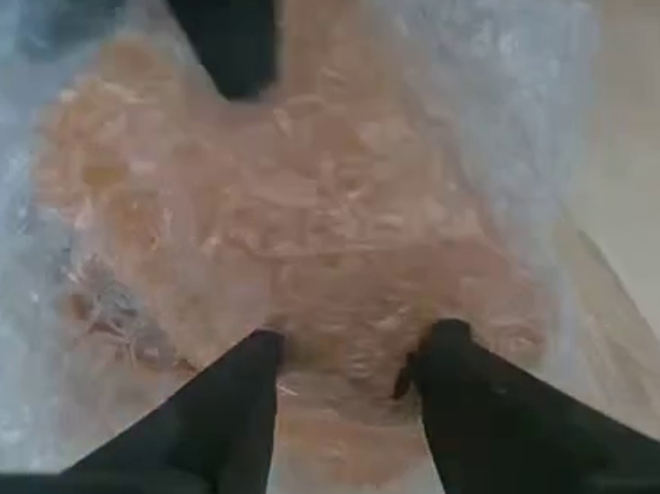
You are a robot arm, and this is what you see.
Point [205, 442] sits 6.2 cm from the camera.
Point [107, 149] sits 13.5 cm from the camera.
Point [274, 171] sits 13.3 cm from the camera.
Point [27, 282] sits 15.0 cm from the camera.
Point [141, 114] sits 13.7 cm from the camera.
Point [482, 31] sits 18.2 cm from the camera.
